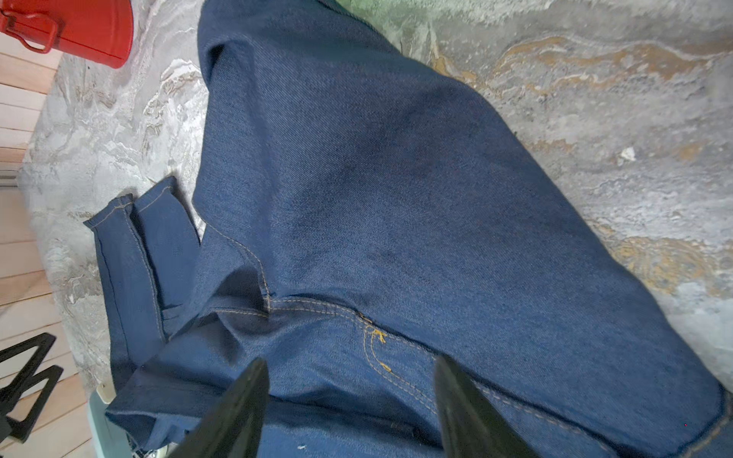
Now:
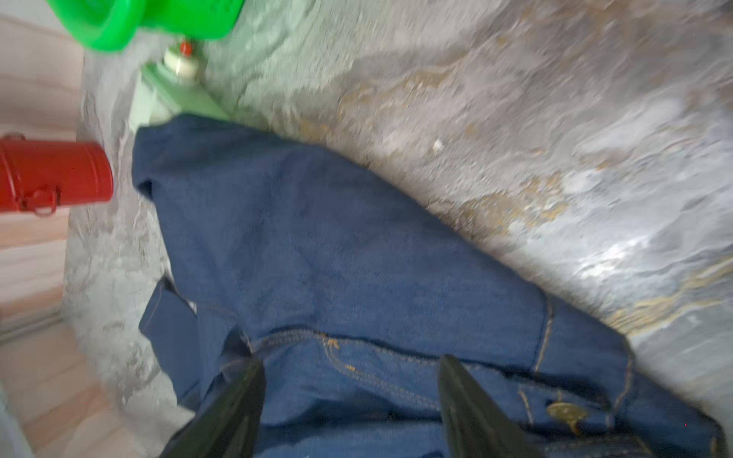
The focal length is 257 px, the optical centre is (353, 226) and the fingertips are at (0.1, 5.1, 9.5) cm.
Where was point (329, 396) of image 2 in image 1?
[343, 385]
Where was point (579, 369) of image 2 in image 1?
out of view
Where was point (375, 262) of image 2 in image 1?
[505, 270]
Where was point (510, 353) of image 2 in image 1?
[645, 436]
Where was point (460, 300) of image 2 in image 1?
[603, 354]
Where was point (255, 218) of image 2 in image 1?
[352, 157]
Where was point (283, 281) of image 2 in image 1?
[344, 244]
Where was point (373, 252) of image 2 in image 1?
[509, 257]
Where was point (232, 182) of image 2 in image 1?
[353, 96]
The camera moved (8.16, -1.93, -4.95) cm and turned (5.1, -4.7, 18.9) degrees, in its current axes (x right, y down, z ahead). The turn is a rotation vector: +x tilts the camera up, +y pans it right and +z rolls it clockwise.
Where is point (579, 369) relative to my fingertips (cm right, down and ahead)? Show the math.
Match in image 1: out of view, so can't triangulate
Depth ≈ 14.9 cm
Right of the camera ≈ 13.2 cm
Down from the camera ≈ 7.8 cm
From the fingertips = (right, down, depth) - fingertips = (13.2, 7.8, 14.9) - (0.1, 5.1, 9.5) = (13.1, 2.7, 5.4) cm
Between the fingers? no
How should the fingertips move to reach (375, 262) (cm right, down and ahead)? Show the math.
Match in image 1: (505, 270)
Lens distortion: small
Without the rotation = (505, 270) rotated by (-5.1, 4.7, -18.9) degrees = (547, 237)
Shift in x = 547 - 375 = 172 px
Pixels from centre = 547 - 353 = 194 px
Depth = (focal length · move right - pixels from centre · move ahead) / shift = (257 · 8.16 - 194 · (-4.95)) / 172 = (2097.12 - (-960.3)) / 172 = 3057.42 / 172 = 17.8 cm
Right of the camera ≈ 1.6 cm
Down from the camera ≈ 2.3 cm
From the fingertips = (right, down, depth) - fingertips = (1.6, 2.3, 17.8) - (0.1, 5.1, 9.5) = (1.5, -2.8, 8.3) cm
Between the fingers? no
